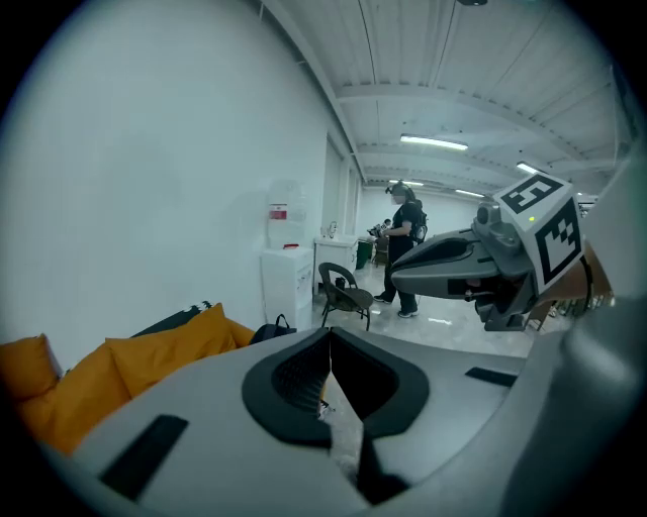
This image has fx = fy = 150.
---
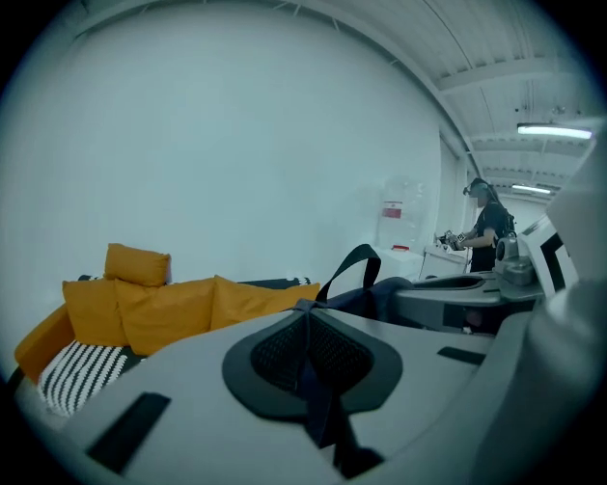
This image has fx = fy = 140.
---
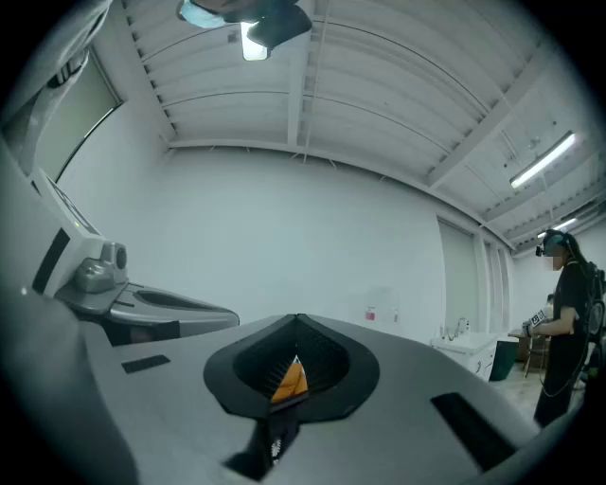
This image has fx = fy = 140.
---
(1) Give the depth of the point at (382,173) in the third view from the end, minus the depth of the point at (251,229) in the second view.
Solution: 3.5 m
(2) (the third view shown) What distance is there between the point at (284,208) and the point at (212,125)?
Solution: 1.4 m
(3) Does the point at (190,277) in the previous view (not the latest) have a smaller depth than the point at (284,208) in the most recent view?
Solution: Yes
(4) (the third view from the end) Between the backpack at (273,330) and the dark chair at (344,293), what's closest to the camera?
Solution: The backpack
